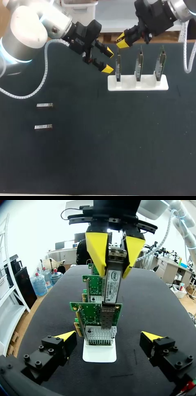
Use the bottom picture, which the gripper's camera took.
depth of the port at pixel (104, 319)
11.0 cm
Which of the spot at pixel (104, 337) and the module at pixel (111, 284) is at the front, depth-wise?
the module at pixel (111, 284)
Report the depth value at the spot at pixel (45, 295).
163.8 cm
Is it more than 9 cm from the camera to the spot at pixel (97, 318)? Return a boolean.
true
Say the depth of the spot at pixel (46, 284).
170.8 cm
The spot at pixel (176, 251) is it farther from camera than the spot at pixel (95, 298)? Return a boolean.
true
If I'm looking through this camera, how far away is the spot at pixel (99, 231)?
9.4 cm
